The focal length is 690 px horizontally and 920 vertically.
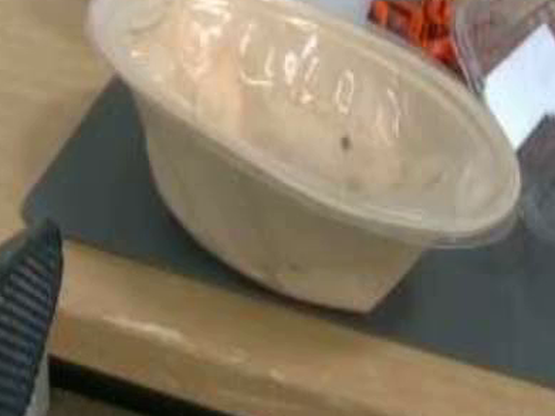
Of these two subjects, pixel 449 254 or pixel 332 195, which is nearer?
pixel 332 195

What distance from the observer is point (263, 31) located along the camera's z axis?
1.171 feet

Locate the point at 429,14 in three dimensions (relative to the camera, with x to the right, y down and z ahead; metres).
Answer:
(0.114, -0.108, 0.509)

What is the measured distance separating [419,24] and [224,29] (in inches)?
7.79

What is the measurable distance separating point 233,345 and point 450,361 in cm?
9.1

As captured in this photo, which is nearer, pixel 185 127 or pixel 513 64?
pixel 185 127

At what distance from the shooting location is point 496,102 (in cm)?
34.4

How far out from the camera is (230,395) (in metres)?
0.274

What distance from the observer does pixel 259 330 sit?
283mm

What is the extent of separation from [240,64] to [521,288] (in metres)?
0.162

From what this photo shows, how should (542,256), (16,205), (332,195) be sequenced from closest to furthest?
(332,195)
(16,205)
(542,256)

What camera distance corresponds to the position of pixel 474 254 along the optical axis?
34.7cm

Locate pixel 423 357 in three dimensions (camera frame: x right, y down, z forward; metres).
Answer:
(0.061, 0.047, 0.290)

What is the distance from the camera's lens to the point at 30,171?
0.332 metres

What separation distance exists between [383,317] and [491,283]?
0.065 meters

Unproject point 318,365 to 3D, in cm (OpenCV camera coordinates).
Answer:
(1.7, 4.7, 27.6)

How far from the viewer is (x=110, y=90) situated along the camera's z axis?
0.394 metres

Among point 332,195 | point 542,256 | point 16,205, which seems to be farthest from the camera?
point 542,256

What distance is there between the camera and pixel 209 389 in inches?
10.83

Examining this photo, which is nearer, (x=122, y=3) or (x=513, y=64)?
(x=122, y=3)

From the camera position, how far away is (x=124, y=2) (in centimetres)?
32.2

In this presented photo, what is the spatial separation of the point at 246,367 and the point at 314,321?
0.037 meters
